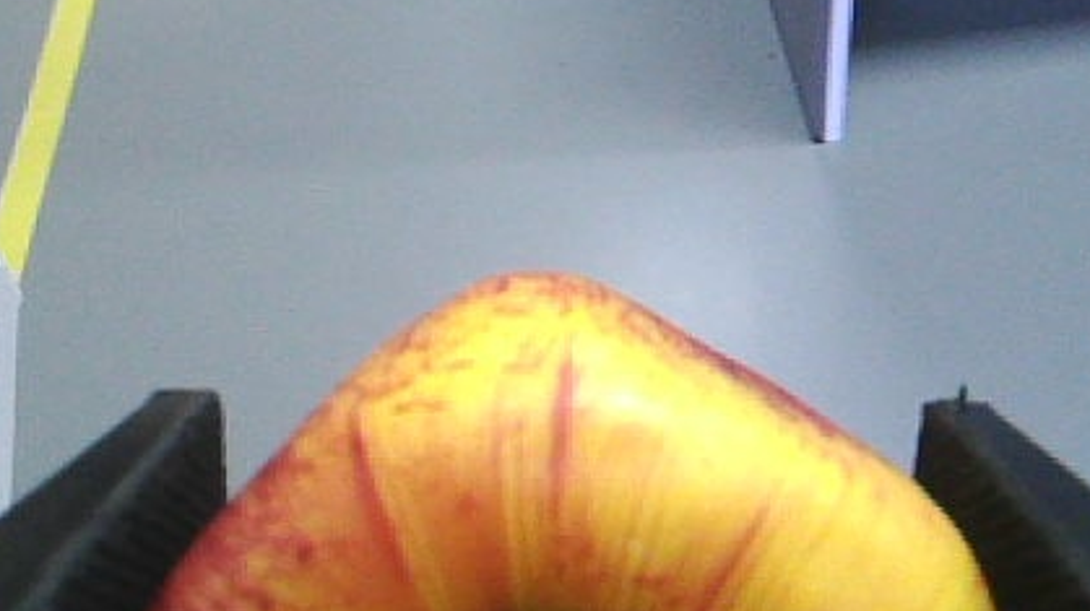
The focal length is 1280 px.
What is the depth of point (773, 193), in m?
1.528
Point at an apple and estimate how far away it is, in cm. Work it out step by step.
Pixel: (560, 578)
Edge pixels: (191, 552), (969, 552)
Span in pixels = 969 − 191 = 778 px
Physical span ≈ 5.7 cm
Distance = focal length × physical span ÷ span in pixels = 1280 × 5.7 ÷ 778 = 9.4 cm
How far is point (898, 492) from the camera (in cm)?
9.6
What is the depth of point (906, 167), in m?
1.532
